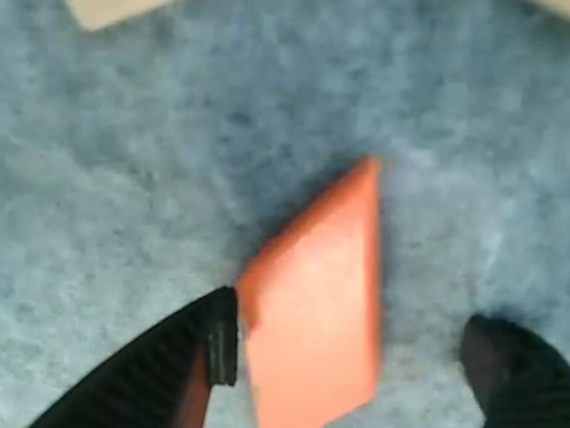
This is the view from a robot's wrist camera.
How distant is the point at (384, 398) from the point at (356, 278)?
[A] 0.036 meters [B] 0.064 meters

[A]

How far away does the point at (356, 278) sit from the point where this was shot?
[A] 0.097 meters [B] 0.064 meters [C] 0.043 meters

[A]

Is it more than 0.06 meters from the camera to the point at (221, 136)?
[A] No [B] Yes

[B]

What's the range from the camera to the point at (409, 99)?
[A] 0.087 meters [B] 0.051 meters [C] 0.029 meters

[A]

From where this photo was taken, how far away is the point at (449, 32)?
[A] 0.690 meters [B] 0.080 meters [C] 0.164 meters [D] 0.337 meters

[B]

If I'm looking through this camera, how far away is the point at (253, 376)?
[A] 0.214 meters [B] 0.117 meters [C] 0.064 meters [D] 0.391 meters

[B]

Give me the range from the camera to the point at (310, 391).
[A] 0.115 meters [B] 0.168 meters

[A]

